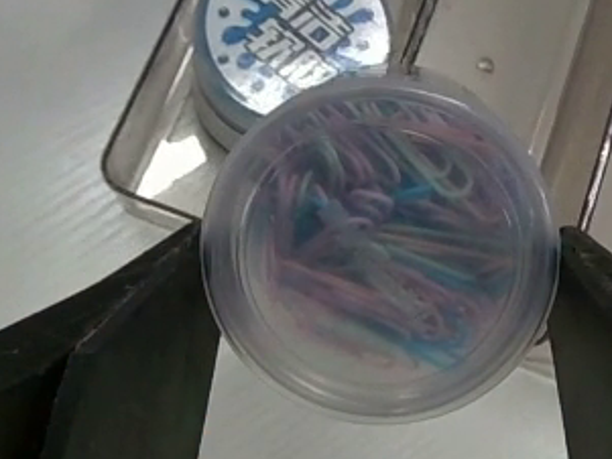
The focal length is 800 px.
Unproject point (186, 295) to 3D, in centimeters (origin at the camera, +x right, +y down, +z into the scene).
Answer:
(-1.8, 1.0, 12.8)

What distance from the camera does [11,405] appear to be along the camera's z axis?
78 millimetres

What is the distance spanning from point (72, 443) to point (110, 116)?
9.29 inches

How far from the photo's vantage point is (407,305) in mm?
146

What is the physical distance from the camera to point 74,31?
0.313 meters

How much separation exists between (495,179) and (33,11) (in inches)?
9.14

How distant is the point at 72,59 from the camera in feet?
1.023

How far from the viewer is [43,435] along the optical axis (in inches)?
3.32

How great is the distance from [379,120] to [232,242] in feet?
0.111

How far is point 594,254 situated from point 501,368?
33 millimetres

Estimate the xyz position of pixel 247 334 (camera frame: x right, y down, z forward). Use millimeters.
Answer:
(-10, 18, 147)

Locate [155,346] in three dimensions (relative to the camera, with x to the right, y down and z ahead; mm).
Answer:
(-20, 16, 115)

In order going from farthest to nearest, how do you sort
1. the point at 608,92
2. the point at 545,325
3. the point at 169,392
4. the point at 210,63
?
the point at 608,92 → the point at 210,63 → the point at 545,325 → the point at 169,392

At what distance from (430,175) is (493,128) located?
0.046 ft

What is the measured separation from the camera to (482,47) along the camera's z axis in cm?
33.4

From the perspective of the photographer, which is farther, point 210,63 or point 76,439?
point 210,63

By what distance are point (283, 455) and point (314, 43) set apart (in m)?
0.153

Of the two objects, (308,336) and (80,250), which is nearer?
(308,336)

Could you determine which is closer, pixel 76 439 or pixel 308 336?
pixel 76 439

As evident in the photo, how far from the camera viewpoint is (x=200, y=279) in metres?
0.137

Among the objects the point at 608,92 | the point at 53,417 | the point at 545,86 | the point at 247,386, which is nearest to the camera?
the point at 53,417

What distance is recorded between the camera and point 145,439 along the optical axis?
4.39 inches

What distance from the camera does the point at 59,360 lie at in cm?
9.1
